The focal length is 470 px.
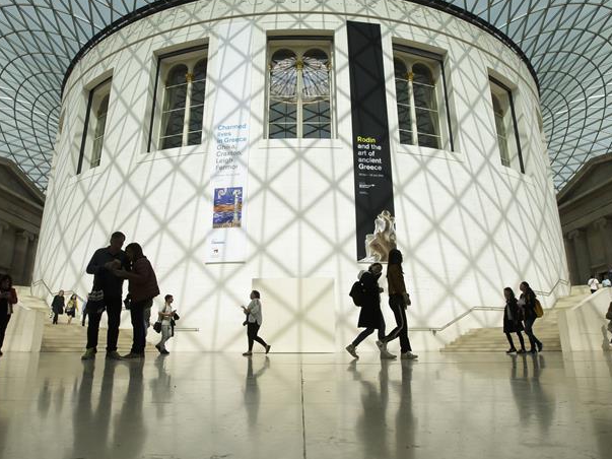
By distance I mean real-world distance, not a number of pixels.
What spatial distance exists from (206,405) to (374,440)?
53.8 inches

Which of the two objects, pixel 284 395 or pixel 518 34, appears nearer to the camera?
pixel 284 395

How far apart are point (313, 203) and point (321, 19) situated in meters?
9.80

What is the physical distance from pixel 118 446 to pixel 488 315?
778 inches

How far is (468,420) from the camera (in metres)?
2.31

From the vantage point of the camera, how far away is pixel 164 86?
24.4 metres

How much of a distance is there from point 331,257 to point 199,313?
18.5 ft

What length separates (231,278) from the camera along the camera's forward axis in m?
18.8

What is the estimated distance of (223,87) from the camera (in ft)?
71.1

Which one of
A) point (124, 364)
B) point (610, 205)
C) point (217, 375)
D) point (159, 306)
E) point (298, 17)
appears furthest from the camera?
point (610, 205)

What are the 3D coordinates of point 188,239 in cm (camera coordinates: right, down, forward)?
(-490, 38, 1964)

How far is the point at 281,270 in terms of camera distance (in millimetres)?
18888

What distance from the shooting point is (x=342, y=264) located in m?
18.9

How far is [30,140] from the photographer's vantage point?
144 ft

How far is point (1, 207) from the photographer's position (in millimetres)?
43928

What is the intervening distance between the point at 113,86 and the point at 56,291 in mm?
10946

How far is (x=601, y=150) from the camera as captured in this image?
44935 millimetres

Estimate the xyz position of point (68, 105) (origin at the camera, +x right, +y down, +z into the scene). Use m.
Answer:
(-14.46, -7.59, 28.32)

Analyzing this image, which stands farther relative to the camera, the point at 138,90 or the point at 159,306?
the point at 138,90

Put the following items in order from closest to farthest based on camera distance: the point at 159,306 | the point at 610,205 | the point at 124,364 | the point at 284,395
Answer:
the point at 284,395 → the point at 124,364 → the point at 159,306 → the point at 610,205

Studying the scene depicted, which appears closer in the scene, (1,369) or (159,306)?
(1,369)

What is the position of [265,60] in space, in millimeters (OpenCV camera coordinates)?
(-1932, -8065, 22149)

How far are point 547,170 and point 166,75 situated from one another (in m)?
22.4
